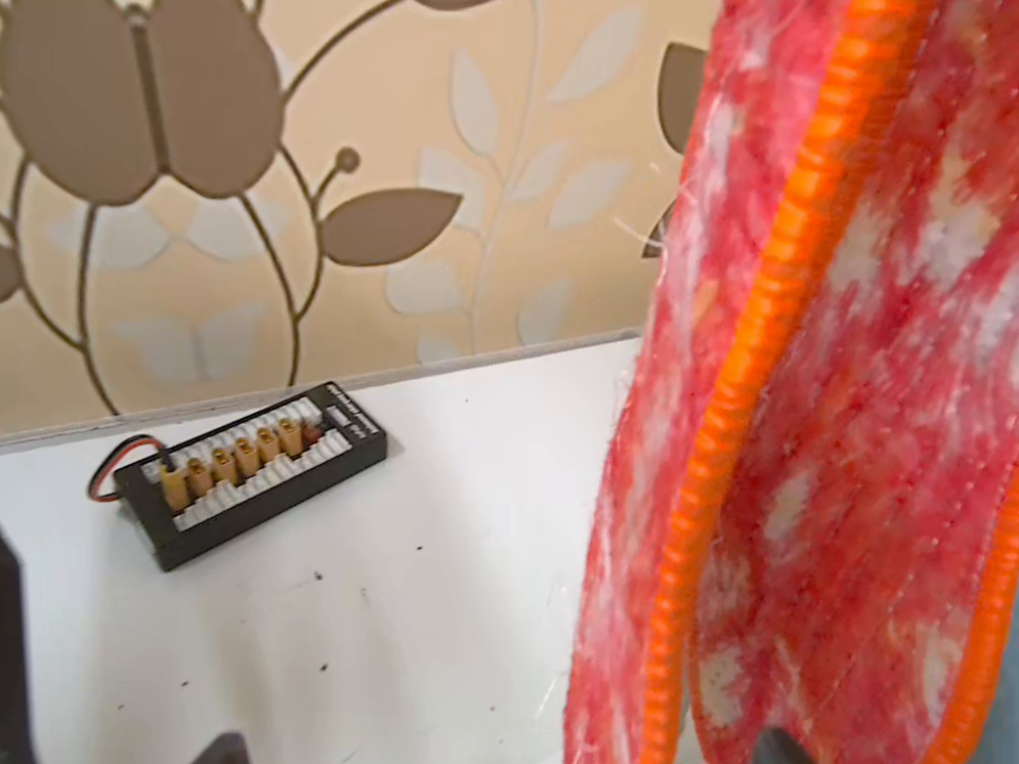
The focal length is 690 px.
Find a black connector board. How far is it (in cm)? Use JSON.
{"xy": [324, 419], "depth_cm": 44.5}
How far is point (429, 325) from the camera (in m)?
0.58
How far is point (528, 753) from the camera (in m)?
0.30
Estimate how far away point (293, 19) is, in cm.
42.3
